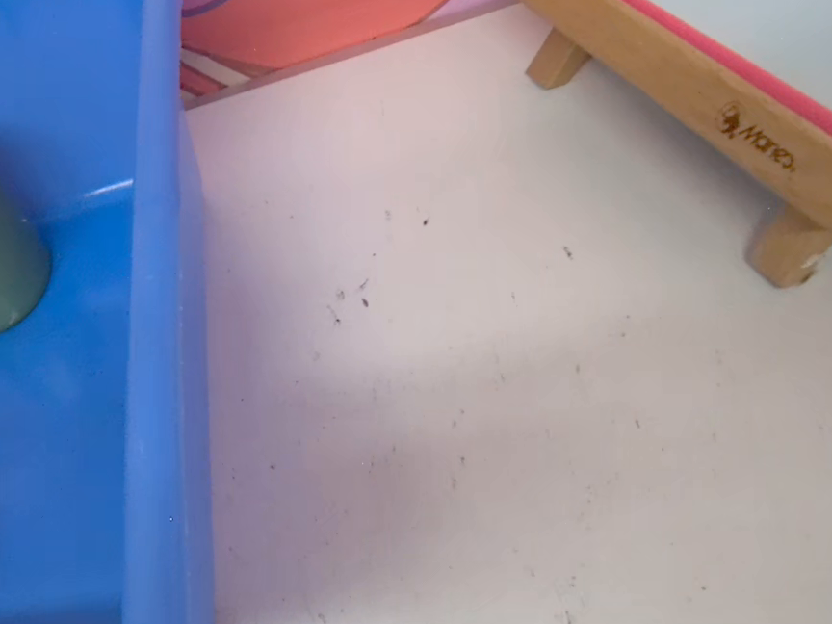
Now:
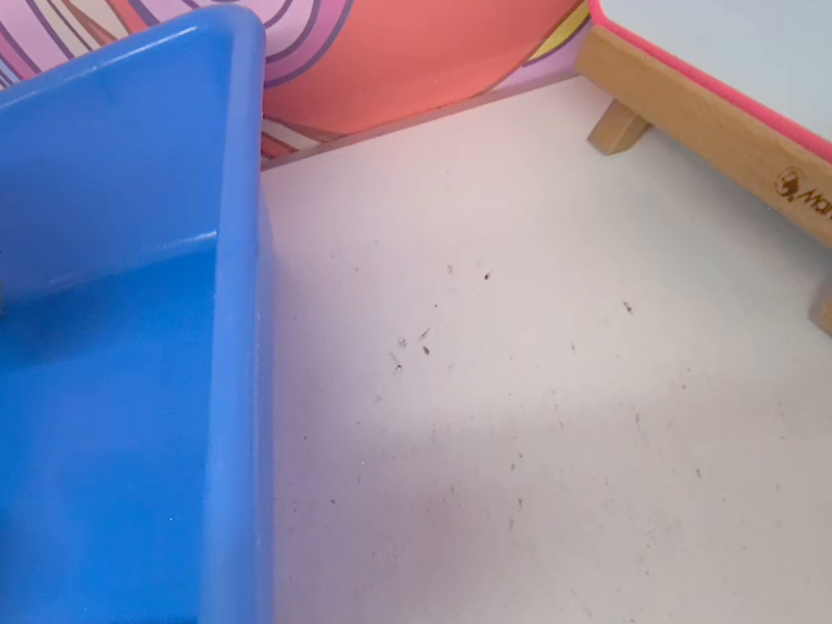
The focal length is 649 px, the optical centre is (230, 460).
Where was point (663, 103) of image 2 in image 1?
[604, 32]
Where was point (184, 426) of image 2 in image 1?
[114, 390]
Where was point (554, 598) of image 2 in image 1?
[497, 558]
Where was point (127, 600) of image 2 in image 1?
[60, 580]
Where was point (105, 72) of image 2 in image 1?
out of view
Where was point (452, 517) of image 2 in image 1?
[394, 478]
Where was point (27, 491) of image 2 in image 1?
out of view
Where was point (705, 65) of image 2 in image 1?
out of view
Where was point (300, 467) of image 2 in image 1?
[238, 431]
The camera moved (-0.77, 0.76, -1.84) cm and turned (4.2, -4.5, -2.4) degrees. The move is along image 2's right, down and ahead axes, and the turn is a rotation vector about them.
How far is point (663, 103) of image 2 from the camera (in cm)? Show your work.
Match in image 1: (604, 32)
Lens distortion: small, but non-square pixels can throw off triangulation
Depth ≈ 31.4 cm
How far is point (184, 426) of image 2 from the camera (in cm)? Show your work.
Match in image 1: (114, 390)
Lens distortion: small
Without the rotation = (114, 390) rotated by (-4.2, 4.5, 2.4) degrees = (168, 435)
Parallax in x = 168 − 184 = -16 px
Pixels from centre = 168 − 230 = -62 px
Depth = (focal length × move right − pixels from centre × move ahead) / parallax = (649 × (-0.77) − (-62) × (-1.84)) / (-16) = (-499.73 − 114.08) / (-16) = -613.81 / (-16) = 38.4 cm
